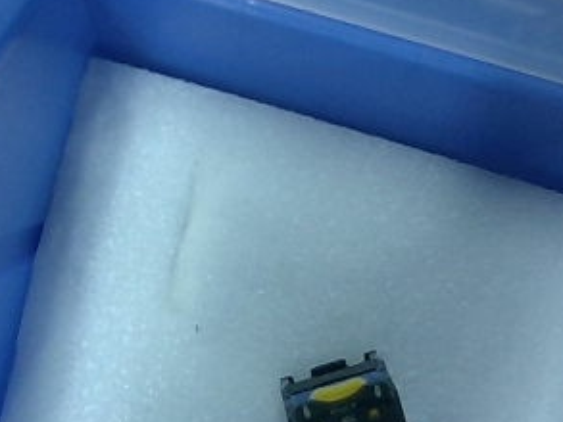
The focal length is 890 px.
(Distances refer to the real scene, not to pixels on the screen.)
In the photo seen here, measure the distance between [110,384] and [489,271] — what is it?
0.114m

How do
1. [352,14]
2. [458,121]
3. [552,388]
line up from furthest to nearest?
[552,388] → [458,121] → [352,14]

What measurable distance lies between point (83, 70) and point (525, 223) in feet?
0.437

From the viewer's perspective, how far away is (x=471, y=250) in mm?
257

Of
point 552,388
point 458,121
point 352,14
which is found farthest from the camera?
point 552,388

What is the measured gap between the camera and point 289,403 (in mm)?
229

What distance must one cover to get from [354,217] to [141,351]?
0.073m

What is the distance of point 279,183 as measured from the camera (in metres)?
0.255

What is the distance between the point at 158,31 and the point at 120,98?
0.027 m

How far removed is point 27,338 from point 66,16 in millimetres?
95

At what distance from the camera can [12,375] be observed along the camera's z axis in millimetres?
258

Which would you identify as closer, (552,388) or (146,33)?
(146,33)

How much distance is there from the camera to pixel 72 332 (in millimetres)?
257

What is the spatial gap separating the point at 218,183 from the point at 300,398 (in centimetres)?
6.7

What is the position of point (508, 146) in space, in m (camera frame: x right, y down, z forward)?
(0.061, -0.017, 0.242)

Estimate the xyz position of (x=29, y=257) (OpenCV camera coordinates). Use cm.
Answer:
(-7.2, 1.4, 25.4)

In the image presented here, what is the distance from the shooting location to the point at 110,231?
255 millimetres

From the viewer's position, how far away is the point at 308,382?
0.237 meters

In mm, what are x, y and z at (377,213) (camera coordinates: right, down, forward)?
(27, 1, 256)

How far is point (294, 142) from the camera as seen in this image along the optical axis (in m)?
0.255

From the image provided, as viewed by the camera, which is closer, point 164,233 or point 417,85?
point 417,85

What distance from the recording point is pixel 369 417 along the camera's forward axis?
0.217 m
